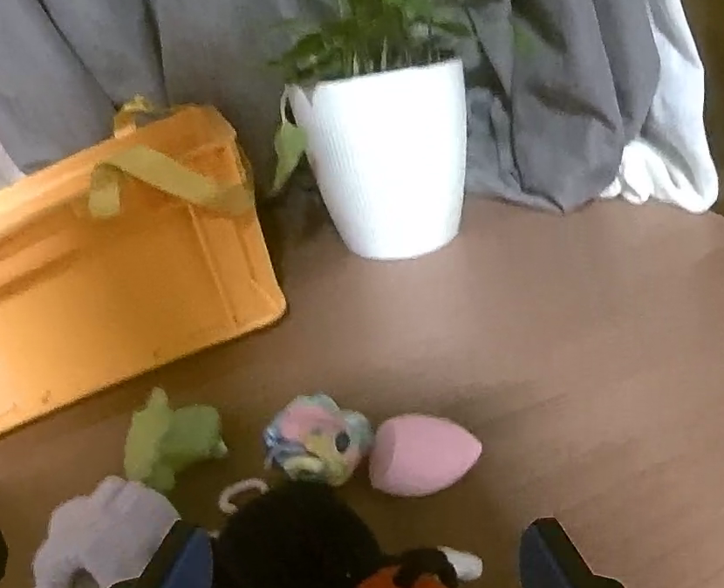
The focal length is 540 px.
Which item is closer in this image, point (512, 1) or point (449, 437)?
point (449, 437)

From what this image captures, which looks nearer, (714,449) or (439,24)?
(714,449)

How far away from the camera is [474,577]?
19.0cm

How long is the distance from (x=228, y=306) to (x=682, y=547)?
306 millimetres

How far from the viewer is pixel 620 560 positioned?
19.1cm

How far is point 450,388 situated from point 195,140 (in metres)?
0.314

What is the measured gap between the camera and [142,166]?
0.942 ft

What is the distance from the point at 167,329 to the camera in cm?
35.8

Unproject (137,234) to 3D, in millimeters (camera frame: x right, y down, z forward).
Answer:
(-139, -41, 314)

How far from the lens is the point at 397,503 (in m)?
0.240

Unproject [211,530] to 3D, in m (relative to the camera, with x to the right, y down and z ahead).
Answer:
(-0.076, 0.116, 0.241)

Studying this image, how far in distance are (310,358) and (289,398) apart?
0.037 m

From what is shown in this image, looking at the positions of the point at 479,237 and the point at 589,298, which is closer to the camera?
the point at 589,298

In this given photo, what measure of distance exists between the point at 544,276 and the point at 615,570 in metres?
0.236

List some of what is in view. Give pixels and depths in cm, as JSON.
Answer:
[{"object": "orange crate", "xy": [95, 306], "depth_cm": 32.8}, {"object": "round wooden table", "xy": [706, 411], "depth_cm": 25.0}, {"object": "pastel ball", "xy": [313, 437], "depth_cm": 22.8}, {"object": "green plush", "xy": [174, 441], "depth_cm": 26.1}, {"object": "green plant", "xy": [371, 3], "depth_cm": 33.6}, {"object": "black mouse doll", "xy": [331, 585], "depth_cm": 15.6}]

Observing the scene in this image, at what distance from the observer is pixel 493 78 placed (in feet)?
1.643

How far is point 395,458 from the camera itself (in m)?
0.224

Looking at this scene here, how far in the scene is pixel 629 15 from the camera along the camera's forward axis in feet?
1.220
